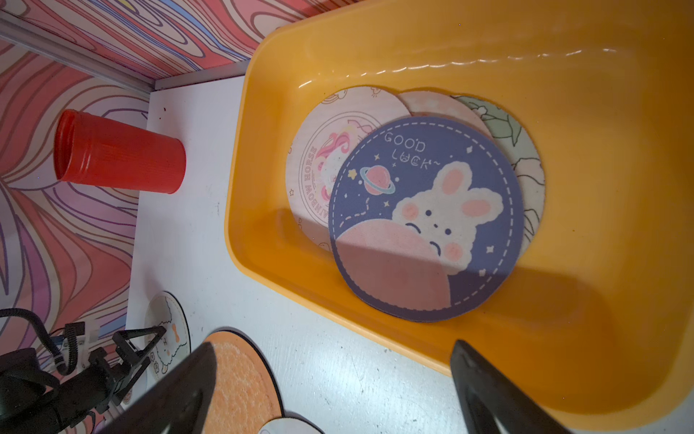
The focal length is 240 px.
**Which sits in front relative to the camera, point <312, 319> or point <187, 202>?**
point <312, 319>

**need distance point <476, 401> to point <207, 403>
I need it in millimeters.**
94 millimetres

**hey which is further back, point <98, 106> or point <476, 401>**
point <98, 106>

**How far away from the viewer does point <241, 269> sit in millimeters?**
273 millimetres

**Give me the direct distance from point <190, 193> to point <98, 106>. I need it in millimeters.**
318 millimetres

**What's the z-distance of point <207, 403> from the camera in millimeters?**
88 millimetres

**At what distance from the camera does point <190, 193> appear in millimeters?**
464 millimetres

